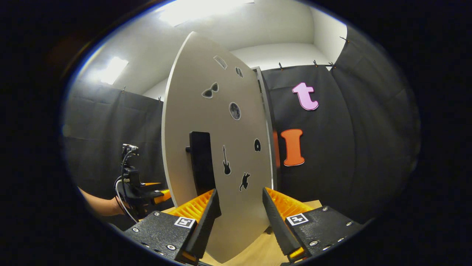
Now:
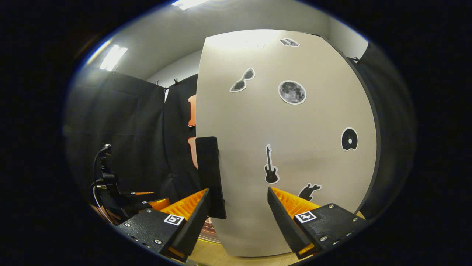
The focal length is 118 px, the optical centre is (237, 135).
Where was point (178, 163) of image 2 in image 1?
hidden
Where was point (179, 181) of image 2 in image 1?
hidden
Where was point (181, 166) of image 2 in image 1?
hidden
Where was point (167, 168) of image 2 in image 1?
hidden
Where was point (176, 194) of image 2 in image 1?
hidden
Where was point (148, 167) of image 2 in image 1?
[155, 167]
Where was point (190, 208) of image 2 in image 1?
on the gripper
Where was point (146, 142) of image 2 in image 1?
[155, 147]
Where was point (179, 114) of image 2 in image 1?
hidden
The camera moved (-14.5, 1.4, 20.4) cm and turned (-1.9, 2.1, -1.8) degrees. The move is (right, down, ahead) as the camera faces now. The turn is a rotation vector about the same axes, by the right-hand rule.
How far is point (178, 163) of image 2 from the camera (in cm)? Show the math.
Match in image 1: hidden, so can't triangulate
Depth by eye ≈ 64.6 cm
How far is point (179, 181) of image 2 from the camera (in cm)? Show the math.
Match in image 1: hidden, so can't triangulate
Depth by eye ≈ 66.9 cm
